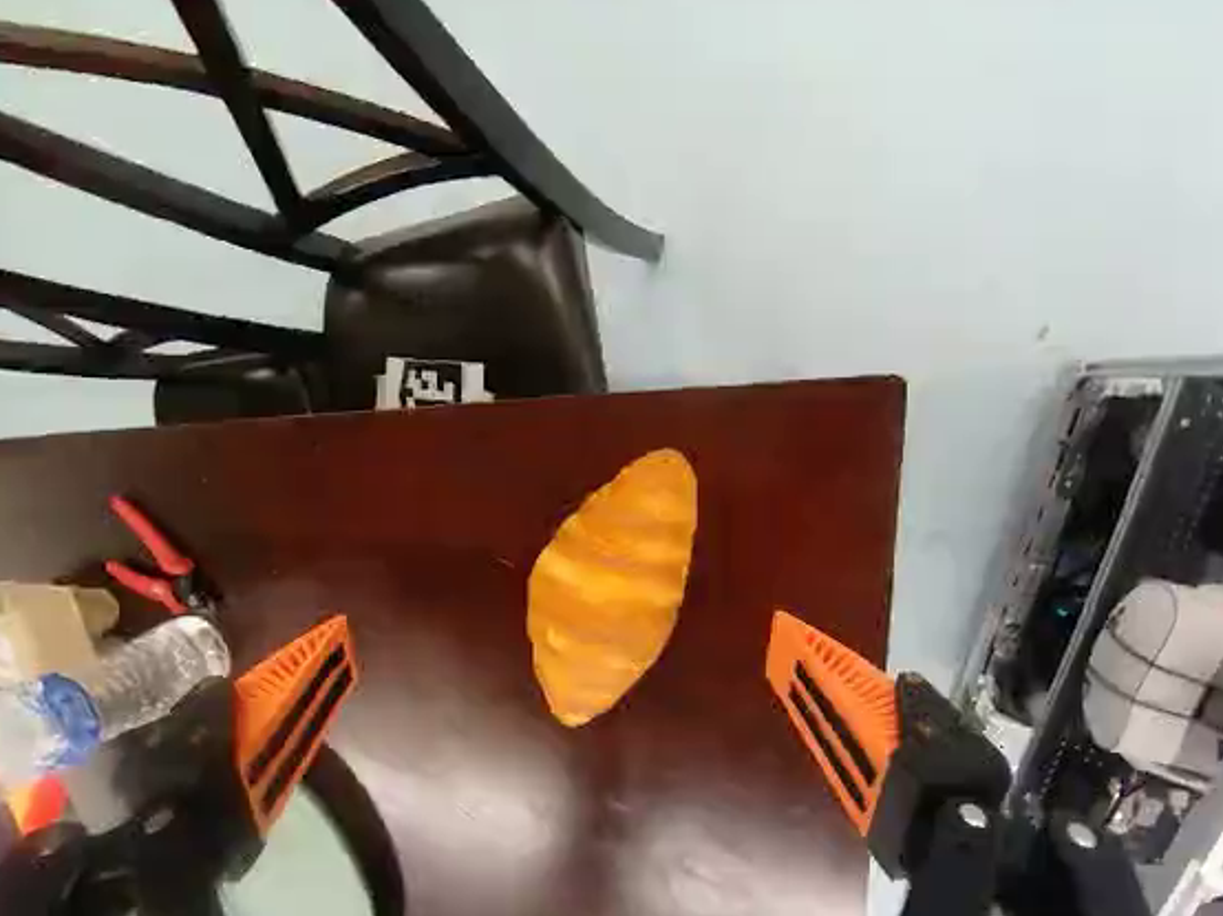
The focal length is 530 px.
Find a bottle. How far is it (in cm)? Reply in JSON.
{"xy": [38, 727], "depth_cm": 29.4}
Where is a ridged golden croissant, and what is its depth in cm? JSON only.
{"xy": [608, 583], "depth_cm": 21.4}
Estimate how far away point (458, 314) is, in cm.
60.5
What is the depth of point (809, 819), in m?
0.245
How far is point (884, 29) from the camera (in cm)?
67.8
